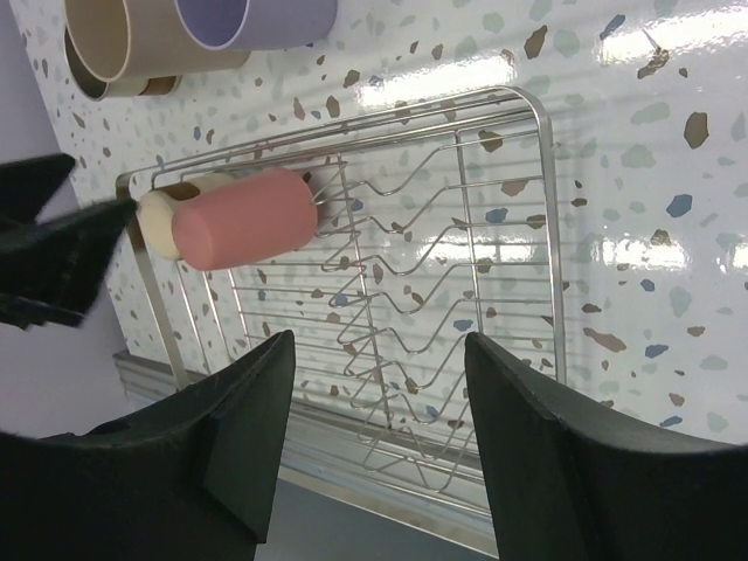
Prompt: To line the tan cup @ (118, 37) up horizontally with the red-pink cup @ (261, 216) in the image, which way should it not slide, left or right?
Response: left

Prompt: Which is safer from a crop that removes the bottom part of the photo, the tan cup @ (118, 37) or the red-pink cup @ (261, 216)?
Response: the tan cup

Prompt: Reading the image from its right edge, does the red-pink cup @ (261, 216) come later than the tan cup @ (118, 37)?
Response: no

